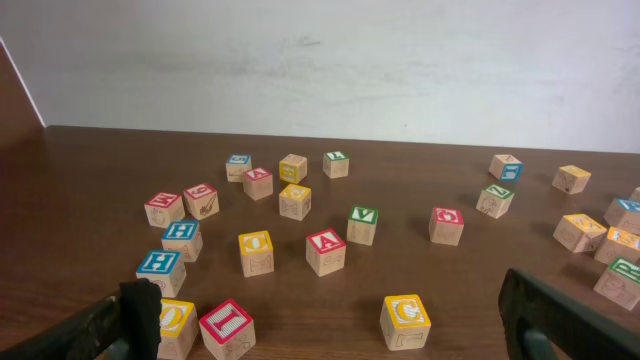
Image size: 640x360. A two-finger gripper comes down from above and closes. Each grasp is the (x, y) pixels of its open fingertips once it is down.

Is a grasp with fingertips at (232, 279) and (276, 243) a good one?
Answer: Yes

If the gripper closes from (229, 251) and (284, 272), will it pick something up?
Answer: Yes

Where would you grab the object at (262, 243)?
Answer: [[230, 265], [281, 255]]

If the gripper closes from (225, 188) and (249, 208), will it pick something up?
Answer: No

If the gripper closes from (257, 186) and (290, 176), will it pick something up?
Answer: No

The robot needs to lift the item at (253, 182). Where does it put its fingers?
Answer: [[240, 194], [275, 183]]

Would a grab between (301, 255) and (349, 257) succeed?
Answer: Yes

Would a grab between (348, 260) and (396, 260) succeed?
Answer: No

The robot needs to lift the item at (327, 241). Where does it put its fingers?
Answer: [[298, 270], [350, 249]]

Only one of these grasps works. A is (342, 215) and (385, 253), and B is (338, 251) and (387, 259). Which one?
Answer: A

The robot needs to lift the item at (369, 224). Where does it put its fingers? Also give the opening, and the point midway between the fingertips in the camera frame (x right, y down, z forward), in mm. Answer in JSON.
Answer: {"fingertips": [[339, 228], [384, 236]], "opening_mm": 52, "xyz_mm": [48, 60, 376]}

